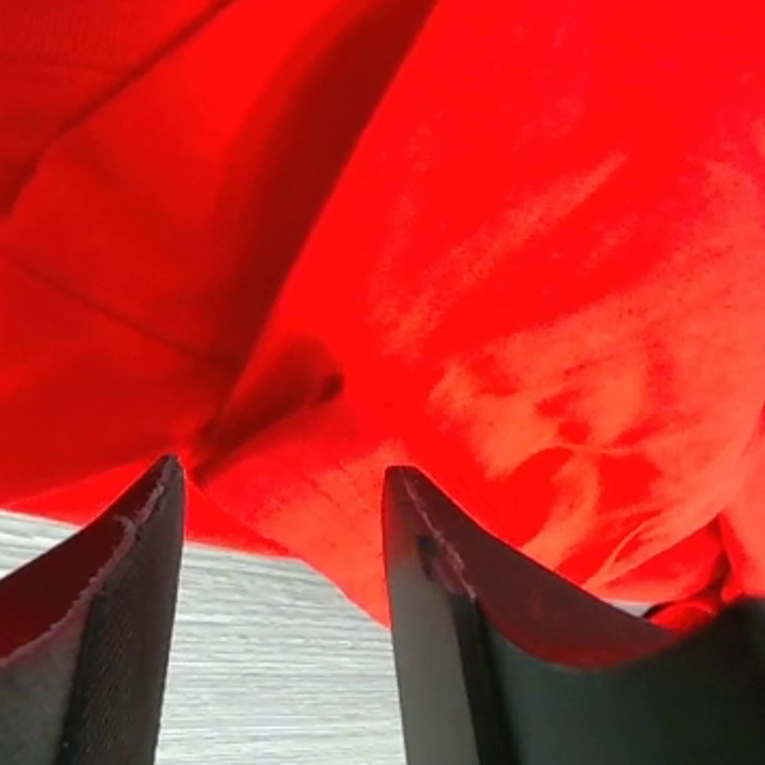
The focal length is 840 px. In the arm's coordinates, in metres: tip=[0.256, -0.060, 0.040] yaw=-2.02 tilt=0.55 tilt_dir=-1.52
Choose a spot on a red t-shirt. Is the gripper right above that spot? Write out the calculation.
Red t-shirt: at (584, 283)
Spot straight below the gripper: (271, 452)
Gap right in the image: about 0.067 m
Gap up in the image: about 0.020 m
Image right, in the arm's axes = (cos(yaw), sin(yaw)) = (cos(-2.02), sin(-2.02)) = (-0.434, -0.901)
Image up, in the arm's axes = (-sin(yaw), cos(yaw)) = (0.901, -0.434)
Move = gap right * image right + gap up * image up = 0.067 * (-0.434, -0.901) + 0.020 * (0.901, -0.434) = (-0.011, -0.069) m
New position = tip + move = (0.256, -0.060) + (-0.011, -0.069) = (0.245, -0.129) m
Length of the move = sqrt((-0.011)^2 + (-0.069)^2) = 0.070 m
Lined up (within 0.02 m)? 0.070 >= 0.02, so no
